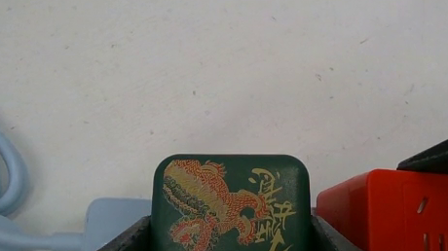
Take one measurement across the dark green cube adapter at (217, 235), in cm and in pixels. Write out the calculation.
Real span ≈ 5.5 cm
Opposite edges: (151, 235), (311, 235)
Apparent span = 311 - 151 = 160 px
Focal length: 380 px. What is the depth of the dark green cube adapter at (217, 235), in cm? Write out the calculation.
Distance from the camera = focal length × real span / apparent span = 380 × 5.5 / 160 = 13.1 cm
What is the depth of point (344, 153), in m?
0.29
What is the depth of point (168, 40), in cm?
29.5
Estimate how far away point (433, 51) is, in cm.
34.3
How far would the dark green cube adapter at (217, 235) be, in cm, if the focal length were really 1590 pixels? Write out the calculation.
Distance from the camera = focal length × real span / apparent span = 1590 × 5.5 / 160 = 54.7 cm
